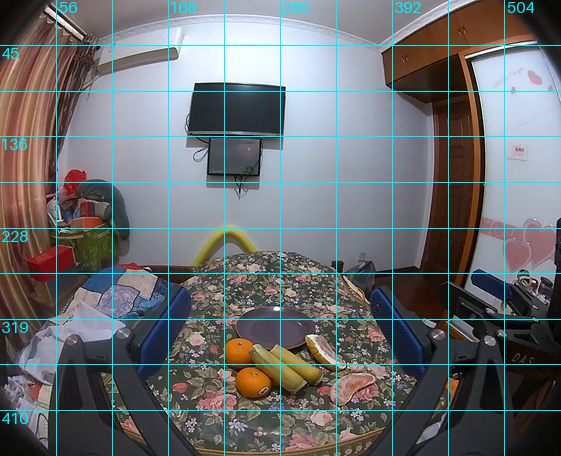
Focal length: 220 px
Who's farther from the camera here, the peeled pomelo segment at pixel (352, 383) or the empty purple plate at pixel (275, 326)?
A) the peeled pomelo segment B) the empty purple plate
B
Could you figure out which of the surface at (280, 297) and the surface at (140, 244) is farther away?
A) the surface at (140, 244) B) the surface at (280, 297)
A
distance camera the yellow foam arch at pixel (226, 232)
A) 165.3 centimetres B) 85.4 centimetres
A
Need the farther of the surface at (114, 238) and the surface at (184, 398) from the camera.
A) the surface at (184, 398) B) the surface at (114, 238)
B
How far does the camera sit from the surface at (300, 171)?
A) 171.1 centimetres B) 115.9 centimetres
A
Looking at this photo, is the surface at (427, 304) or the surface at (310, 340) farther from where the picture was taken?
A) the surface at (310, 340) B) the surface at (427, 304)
B
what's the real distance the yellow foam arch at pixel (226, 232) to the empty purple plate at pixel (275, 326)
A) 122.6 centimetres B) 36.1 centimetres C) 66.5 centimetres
A
